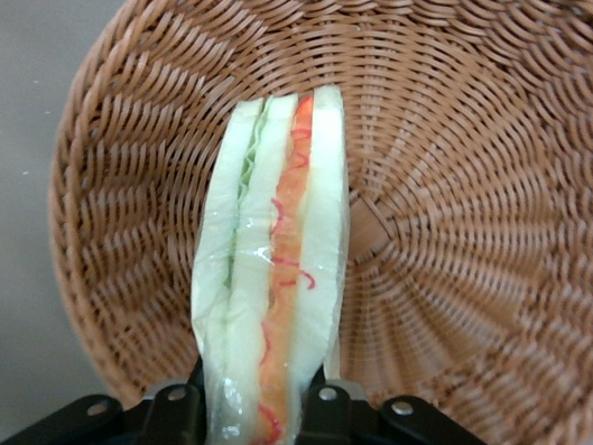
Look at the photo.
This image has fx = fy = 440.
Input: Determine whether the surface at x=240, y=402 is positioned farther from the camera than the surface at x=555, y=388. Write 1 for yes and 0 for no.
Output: 0
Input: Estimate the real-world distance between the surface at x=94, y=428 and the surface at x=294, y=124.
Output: 4.4 inches
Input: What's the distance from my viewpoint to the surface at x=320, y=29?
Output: 8.6 inches
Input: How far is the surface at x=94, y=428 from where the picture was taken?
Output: 4.1 inches
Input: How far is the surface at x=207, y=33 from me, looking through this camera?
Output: 8.0 inches
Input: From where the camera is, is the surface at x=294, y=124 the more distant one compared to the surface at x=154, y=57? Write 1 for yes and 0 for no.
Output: 0
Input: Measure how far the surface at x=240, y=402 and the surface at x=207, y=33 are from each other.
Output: 6.4 inches
